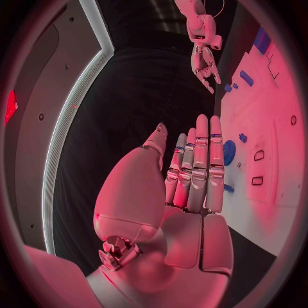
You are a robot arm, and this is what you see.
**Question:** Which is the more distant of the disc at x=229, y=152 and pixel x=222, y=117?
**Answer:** pixel x=222, y=117

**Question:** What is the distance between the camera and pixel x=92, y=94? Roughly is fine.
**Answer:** 84cm

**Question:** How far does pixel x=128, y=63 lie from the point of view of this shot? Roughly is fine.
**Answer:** 81cm

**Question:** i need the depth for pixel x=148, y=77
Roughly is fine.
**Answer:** 70cm

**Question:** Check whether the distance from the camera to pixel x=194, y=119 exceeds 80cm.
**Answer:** no

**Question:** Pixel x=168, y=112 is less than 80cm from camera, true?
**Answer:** yes

